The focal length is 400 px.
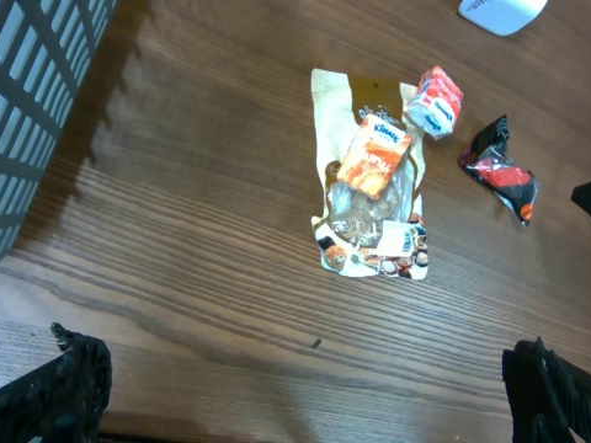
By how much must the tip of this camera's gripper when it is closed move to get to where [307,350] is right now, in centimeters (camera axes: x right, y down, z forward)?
(1.1, 10.8, 34.4)

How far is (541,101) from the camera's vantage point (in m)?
0.538

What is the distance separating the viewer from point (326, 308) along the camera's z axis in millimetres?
446

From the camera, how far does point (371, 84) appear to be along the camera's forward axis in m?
0.454

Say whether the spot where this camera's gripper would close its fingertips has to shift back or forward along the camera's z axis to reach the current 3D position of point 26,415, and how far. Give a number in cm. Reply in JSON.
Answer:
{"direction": "back", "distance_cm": 2.5}

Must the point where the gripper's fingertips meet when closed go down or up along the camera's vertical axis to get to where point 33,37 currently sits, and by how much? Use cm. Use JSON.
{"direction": "up", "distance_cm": 12.5}

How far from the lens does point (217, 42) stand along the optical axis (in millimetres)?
408

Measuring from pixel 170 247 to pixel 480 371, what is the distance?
419mm

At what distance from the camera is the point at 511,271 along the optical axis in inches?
20.66

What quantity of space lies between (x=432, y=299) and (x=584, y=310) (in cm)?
26.9

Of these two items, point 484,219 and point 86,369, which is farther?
point 484,219

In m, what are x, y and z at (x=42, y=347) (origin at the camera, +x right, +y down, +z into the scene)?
(-0.228, 0.114, 0.366)

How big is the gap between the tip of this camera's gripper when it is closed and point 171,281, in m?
0.328

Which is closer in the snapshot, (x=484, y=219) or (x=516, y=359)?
(x=516, y=359)

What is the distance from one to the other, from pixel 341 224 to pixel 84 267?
9.96 inches

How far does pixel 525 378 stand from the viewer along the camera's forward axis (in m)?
0.085

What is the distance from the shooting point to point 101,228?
14.92 inches

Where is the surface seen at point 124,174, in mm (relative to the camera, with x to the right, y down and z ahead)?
(-161, -45, 384)

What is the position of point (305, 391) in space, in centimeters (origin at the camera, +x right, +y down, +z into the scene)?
(1.2, 18.8, 43.9)

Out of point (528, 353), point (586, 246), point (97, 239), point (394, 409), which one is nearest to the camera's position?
point (528, 353)

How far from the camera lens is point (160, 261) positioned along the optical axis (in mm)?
394

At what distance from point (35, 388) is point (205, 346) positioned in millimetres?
351

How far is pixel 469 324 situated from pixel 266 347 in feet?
0.875

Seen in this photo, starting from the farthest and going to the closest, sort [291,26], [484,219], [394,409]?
1. [484,219]
2. [394,409]
3. [291,26]

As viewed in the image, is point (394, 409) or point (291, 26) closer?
point (291, 26)

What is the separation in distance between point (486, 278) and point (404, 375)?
167 mm

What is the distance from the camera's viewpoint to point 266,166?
424 mm
